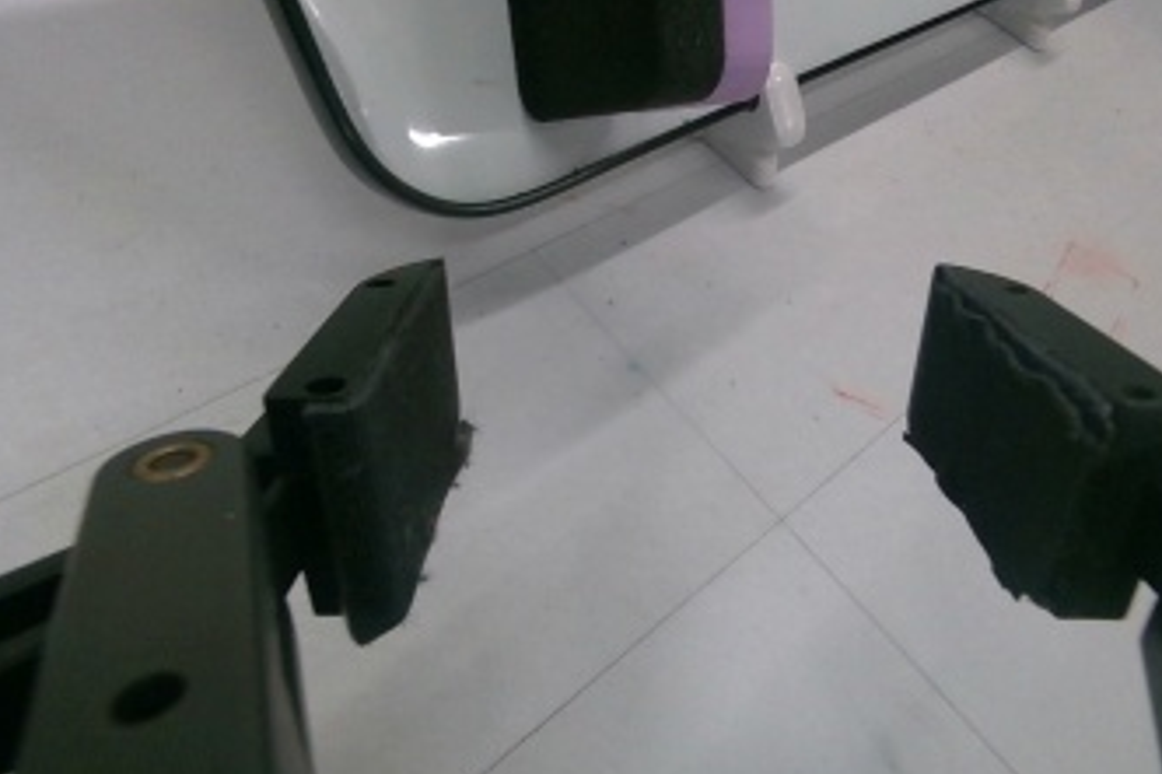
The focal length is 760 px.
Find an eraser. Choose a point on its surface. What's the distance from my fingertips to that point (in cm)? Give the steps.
Where the fingertips would meet: at (674, 356), depth ≈ 10.8 cm
Eraser: at (621, 33), depth ≈ 14.1 cm
Ahead = object depth - fingertip depth = 14.1 - 10.8 = 3.3 cm
Right of the fingertips ≈ -0.8 cm
Down from the fingertips ≈ -6.1 cm
Distance = sqrt(ahead^2 + right^2 + down^2) = sqrt(3.3^2 + (-0.8)^2 + (-6.1)^2) = 7.0 cm
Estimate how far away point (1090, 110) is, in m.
0.30
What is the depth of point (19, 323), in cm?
16.0
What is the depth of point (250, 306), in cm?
17.3
